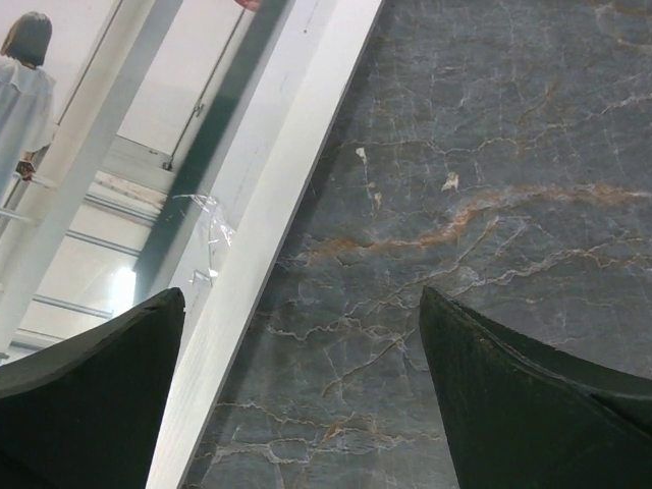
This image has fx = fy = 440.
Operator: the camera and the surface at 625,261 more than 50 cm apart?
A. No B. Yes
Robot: A. No
